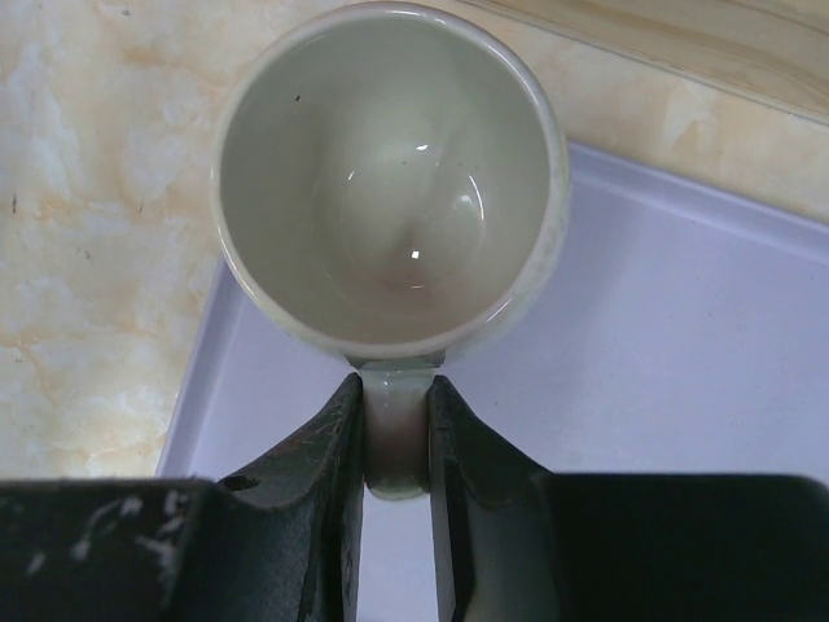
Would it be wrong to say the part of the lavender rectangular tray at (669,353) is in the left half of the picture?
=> Yes
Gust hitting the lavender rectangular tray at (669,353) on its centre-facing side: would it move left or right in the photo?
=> Right
